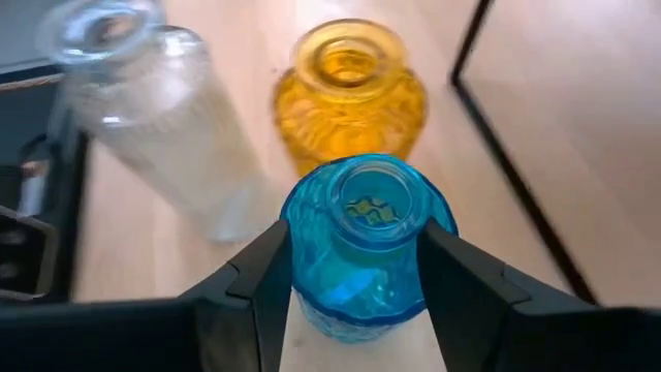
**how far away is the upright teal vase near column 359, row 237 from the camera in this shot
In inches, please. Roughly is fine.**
4 inches

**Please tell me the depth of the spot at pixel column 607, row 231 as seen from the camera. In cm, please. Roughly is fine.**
19 centimetres

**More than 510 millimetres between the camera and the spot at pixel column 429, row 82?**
nope

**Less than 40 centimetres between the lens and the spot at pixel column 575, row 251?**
yep

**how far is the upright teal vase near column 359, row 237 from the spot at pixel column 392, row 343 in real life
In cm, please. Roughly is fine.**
10 centimetres

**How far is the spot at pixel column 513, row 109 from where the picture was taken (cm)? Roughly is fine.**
23 centimetres

